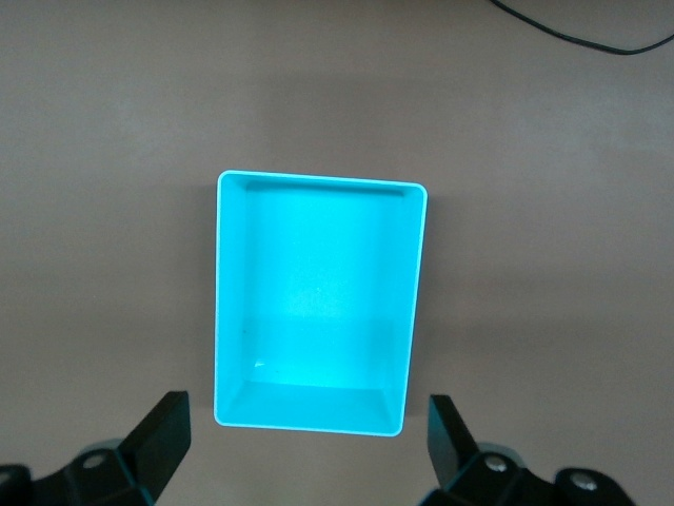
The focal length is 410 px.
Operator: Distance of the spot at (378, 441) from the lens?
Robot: 59 centimetres
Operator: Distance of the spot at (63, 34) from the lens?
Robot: 51 centimetres
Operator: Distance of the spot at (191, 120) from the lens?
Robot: 52 centimetres
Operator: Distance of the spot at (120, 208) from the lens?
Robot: 54 centimetres
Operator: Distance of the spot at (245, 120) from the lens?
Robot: 52 centimetres
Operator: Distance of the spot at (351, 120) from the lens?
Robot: 52 centimetres
